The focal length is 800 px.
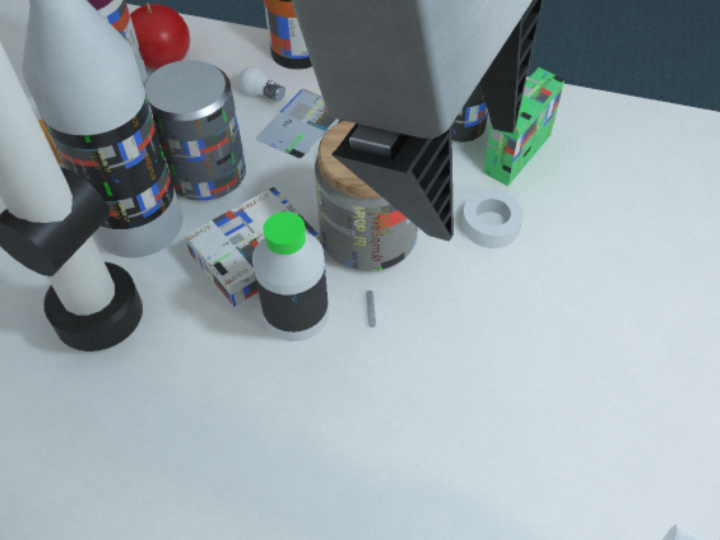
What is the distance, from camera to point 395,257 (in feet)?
2.293

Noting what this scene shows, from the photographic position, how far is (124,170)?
2.092ft

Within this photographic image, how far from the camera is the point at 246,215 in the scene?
71.3 centimetres

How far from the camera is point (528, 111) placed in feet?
2.358

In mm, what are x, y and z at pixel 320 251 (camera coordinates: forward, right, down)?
(618, -30, -14)

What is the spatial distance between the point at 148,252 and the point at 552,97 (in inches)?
15.47

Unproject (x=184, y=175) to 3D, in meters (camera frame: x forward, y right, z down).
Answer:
(0.727, -0.154, -0.084)

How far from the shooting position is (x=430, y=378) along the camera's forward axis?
64.8 cm

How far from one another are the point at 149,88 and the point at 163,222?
0.113m

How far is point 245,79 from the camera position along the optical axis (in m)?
0.820

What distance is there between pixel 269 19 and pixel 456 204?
0.909ft

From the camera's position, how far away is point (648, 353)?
25.89 inches

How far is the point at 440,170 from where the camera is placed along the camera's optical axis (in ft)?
0.899

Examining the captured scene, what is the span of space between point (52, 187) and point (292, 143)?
299mm

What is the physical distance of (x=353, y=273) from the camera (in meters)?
0.710

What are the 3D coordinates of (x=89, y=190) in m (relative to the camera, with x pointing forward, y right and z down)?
(0.578, -0.187, -0.056)
